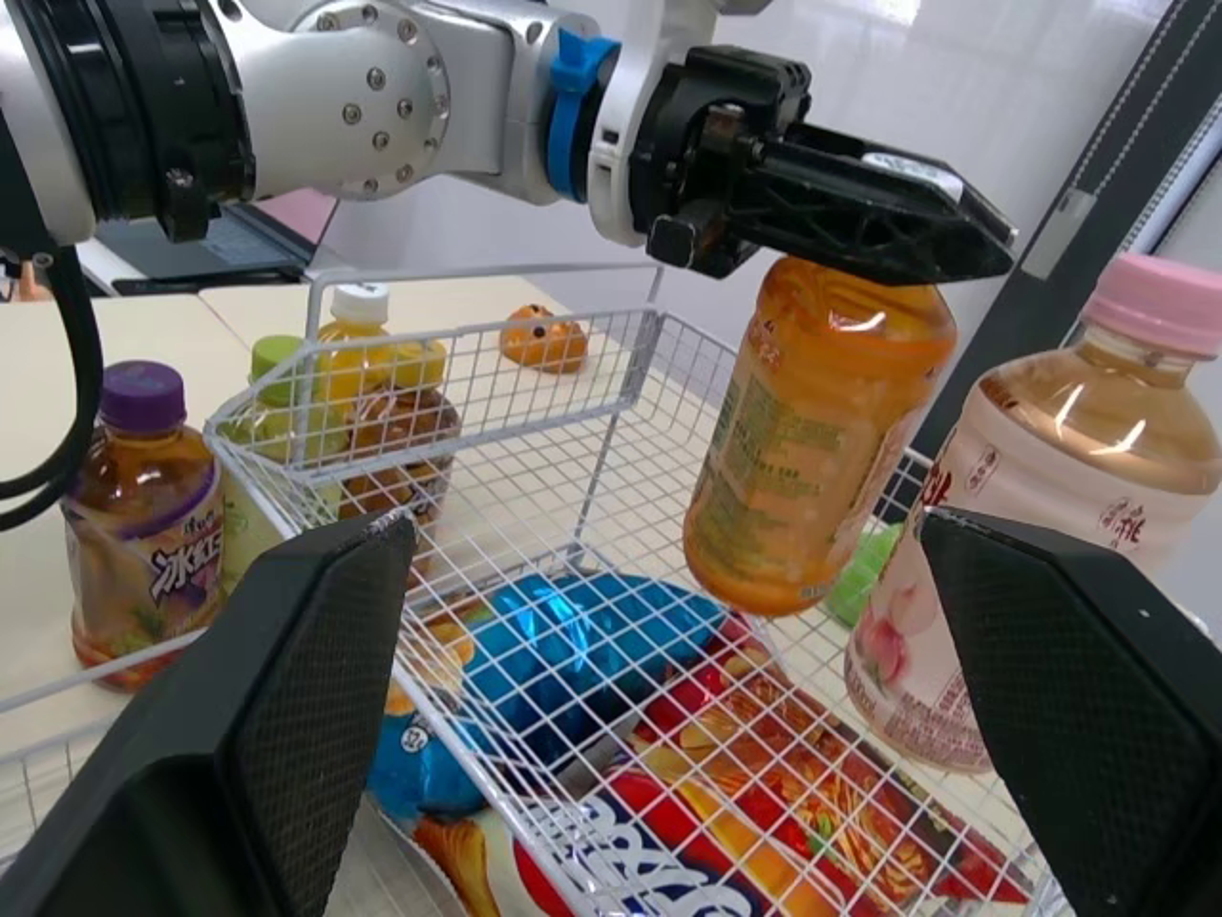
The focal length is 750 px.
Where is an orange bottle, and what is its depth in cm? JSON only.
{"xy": [842, 358], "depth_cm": 19.3}
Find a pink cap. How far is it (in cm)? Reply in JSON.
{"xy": [1156, 300], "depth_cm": 16.6}
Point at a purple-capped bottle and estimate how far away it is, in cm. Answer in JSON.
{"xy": [142, 507], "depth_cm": 28.9}
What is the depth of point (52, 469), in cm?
24.1
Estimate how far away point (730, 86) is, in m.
0.200
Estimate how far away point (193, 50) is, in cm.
18.0
